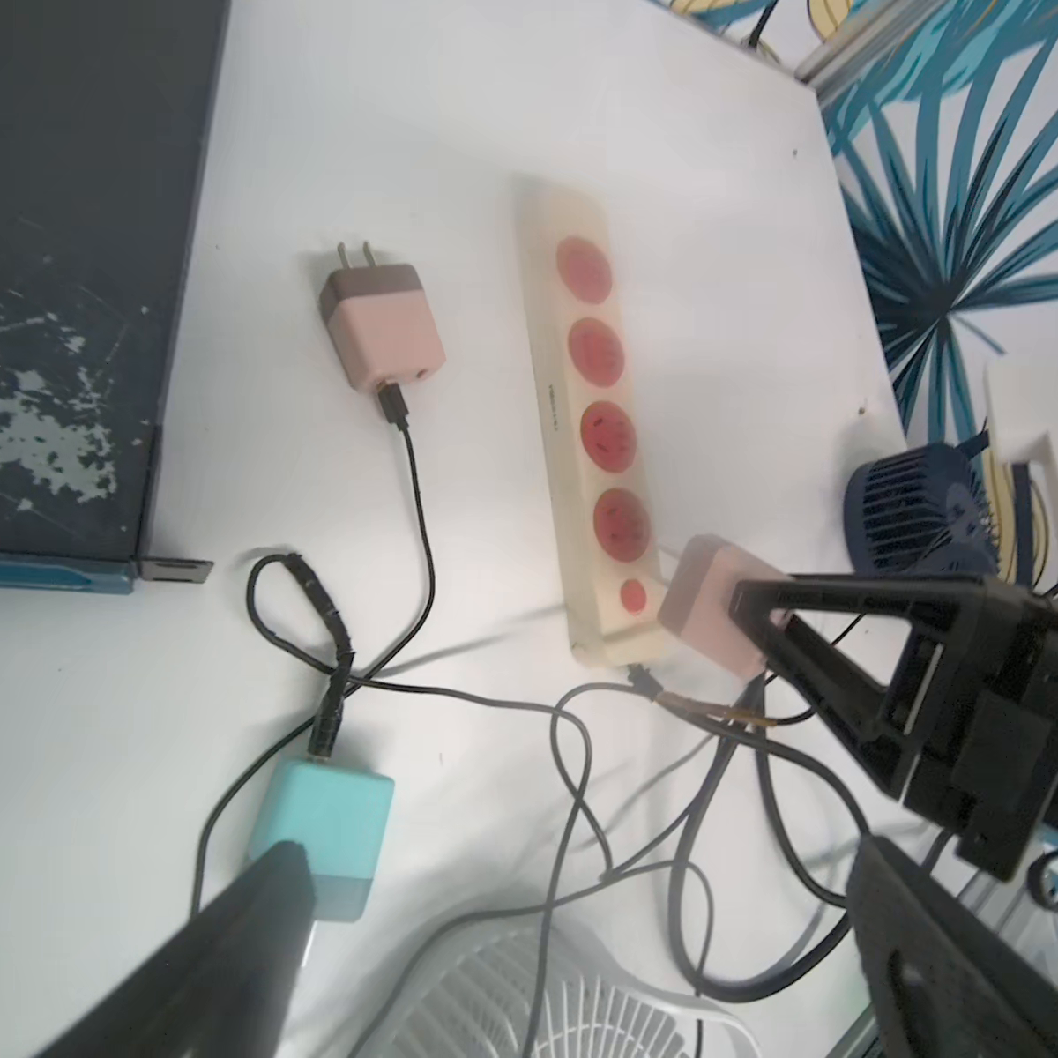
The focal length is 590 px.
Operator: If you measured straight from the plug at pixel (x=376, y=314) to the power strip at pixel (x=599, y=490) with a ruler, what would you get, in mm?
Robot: Around 130 millimeters, point to point.
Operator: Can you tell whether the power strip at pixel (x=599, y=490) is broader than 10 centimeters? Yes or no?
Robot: no
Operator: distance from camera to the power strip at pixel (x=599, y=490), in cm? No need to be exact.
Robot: I'd estimate 31 centimeters.
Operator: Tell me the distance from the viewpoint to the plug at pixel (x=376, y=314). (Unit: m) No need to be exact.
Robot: That's 0.26 meters.
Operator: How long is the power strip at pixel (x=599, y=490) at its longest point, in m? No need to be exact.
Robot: Probably 0.25 meters.
